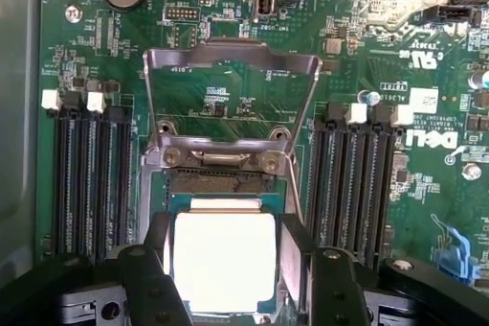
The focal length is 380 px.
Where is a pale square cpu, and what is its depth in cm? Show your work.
Position in the image: (224, 261)
Edge pixels: (224, 213), (224, 313)
Size in pixels = 313 − 213 = 100 px
Physical size ≈ 3.6 cm
Depth = focal length × physical size ÷ size in pixels = 380 × 3.6 ÷ 100 = 13.7 cm
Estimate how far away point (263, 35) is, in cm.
17.7
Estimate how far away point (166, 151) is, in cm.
17.8
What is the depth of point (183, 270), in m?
0.14
